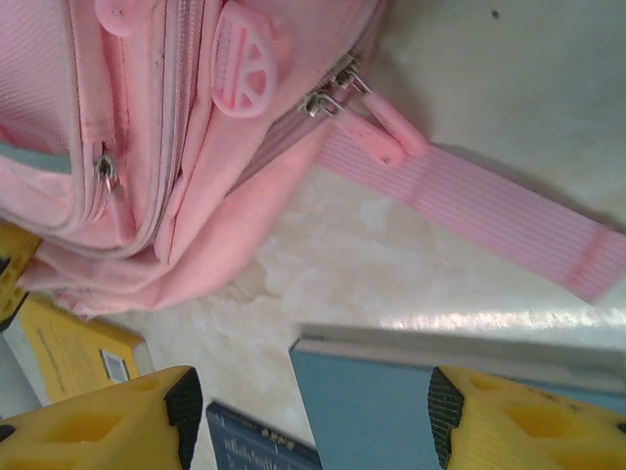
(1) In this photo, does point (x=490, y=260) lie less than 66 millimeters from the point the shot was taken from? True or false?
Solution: False
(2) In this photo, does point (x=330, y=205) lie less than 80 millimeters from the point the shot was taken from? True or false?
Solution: False
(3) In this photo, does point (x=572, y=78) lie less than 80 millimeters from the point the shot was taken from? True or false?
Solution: False
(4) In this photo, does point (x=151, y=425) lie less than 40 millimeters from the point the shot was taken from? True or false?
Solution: False
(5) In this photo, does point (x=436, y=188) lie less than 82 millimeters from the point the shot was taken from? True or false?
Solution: False
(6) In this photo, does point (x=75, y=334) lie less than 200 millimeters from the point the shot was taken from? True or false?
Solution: False
